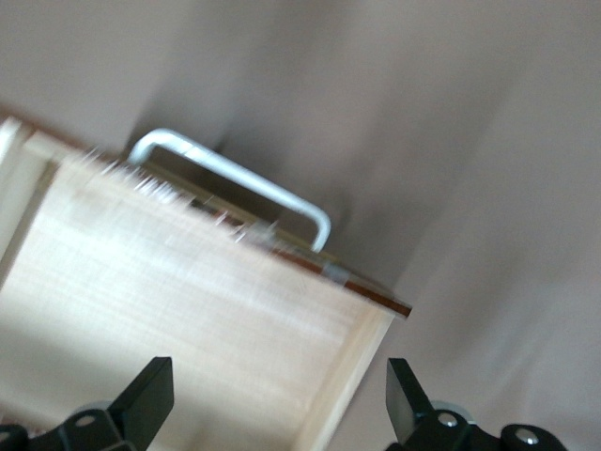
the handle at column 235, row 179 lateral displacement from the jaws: 6.9 cm to the left.
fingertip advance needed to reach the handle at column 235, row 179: 26.8 cm.
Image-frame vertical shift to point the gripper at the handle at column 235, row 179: Up.
